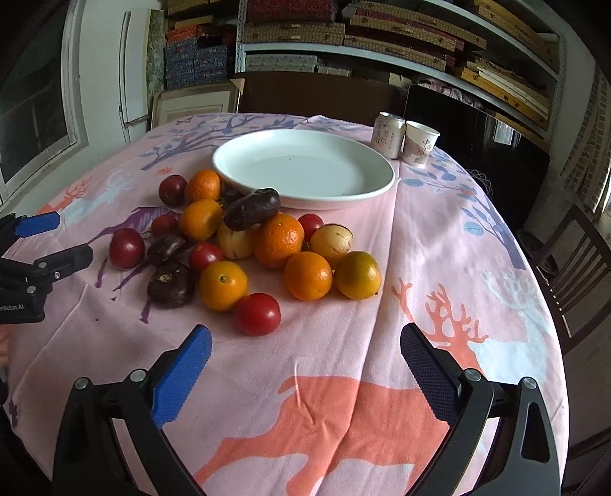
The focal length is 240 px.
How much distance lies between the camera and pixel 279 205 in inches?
6.91

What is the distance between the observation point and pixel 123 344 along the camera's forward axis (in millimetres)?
129

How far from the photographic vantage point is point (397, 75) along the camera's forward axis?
895 millimetres

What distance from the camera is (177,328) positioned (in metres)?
0.152

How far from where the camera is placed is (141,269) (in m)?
0.187

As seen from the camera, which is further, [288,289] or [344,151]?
[344,151]

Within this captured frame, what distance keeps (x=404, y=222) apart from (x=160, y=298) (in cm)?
26.9

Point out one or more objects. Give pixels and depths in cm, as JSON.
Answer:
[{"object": "white plate", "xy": [305, 168], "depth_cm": 34.0}, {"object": "red tomato", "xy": [257, 313], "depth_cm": 14.7}]

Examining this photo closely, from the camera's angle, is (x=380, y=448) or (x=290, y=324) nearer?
(x=380, y=448)

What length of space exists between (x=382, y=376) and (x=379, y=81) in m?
1.296

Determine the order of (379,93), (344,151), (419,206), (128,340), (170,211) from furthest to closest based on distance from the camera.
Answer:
(379,93), (344,151), (419,206), (170,211), (128,340)

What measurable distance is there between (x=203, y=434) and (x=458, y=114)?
133.9cm

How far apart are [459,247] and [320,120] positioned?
54.1 centimetres

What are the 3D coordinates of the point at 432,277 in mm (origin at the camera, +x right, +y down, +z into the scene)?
(124, 17, 210)

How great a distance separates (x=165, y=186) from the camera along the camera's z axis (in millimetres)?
239

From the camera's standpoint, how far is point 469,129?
828mm

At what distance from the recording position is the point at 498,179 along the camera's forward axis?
91.9 cm

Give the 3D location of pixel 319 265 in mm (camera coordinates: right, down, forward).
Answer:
(9, 4, 171)
